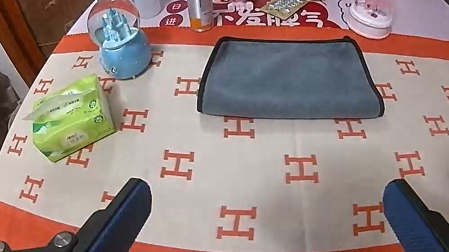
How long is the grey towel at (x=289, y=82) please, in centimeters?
about 29.5 centimeters
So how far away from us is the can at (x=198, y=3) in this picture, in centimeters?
about 51.6 centimeters
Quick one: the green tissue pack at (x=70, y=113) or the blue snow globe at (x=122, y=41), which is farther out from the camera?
the blue snow globe
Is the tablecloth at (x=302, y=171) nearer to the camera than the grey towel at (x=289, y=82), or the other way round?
the tablecloth
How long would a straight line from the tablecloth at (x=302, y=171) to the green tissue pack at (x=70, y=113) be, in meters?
about 0.353 meters
